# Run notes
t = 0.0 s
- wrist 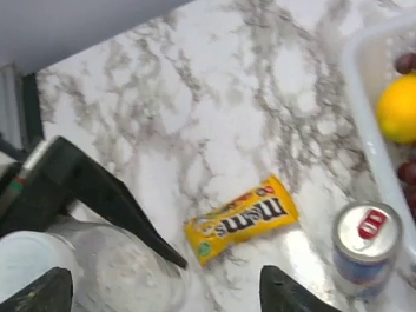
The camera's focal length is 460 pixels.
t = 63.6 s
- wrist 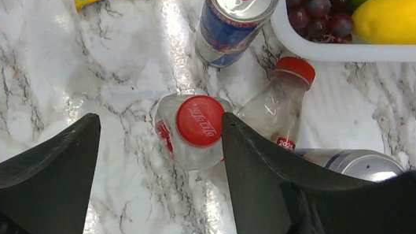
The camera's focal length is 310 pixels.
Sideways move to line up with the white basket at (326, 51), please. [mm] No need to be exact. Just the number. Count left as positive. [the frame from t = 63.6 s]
-127
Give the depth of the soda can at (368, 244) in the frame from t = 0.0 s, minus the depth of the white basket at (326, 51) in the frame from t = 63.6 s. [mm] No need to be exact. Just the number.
111
